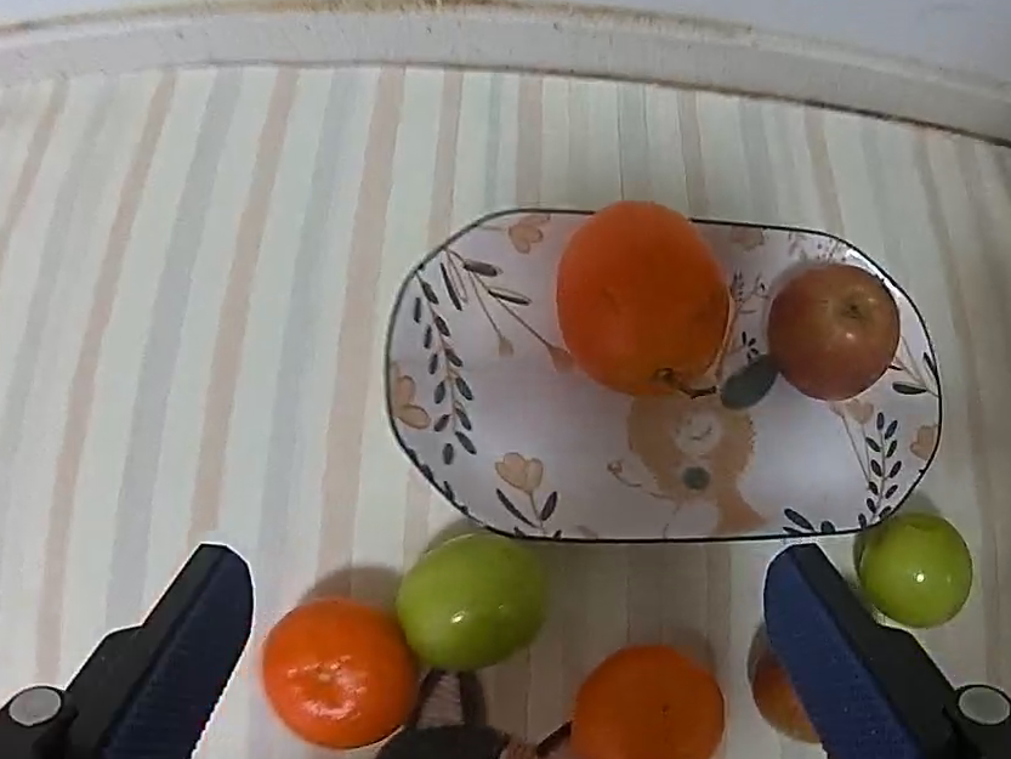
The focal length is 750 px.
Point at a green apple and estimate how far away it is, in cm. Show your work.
Location: (475, 592)
Edges: (403, 628), (543, 574)
Apparent size = sqrt((543 - 403)^2 + (628 - 574)^2) = 150 px
Actual size ≈ 5.9 cm
Distance from the camera = focal length * actual size / apparent size = 750 * 5.9 / 150 = 29.5 cm
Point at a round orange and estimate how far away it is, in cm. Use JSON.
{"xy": [340, 674], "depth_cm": 25.8}
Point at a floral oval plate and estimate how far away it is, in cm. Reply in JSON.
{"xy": [495, 417], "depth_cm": 34.0}
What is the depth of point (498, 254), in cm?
35.8
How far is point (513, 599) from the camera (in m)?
0.28
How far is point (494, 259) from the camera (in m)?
0.36
